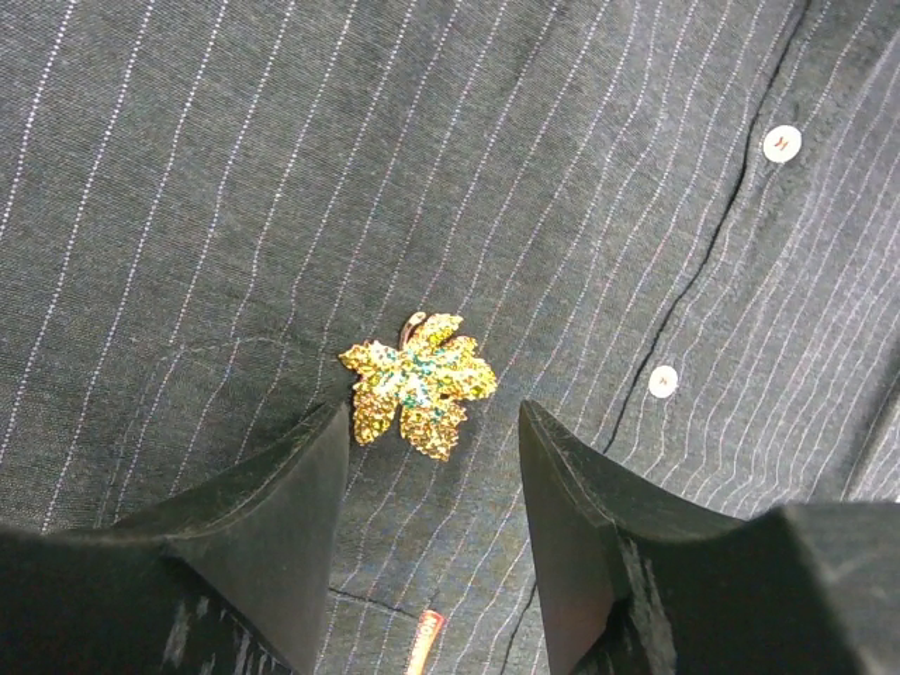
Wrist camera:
Q1. What is the separation between the fingertips and the white button seen at (782, 141), in cm? Roughly is fine.
A1. approx. 15 centimetres

Q2. Is the garment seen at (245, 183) on the gripper's line, within 4 centimetres?
A2. no

Q3. At what distance from the camera does the garment appear, in cm? Roughly is fine.
A3. approx. 12 centimetres

Q4. What's the distance from my viewpoint to the brooch, in cm? Roughly is fine.
A4. approx. 16 centimetres

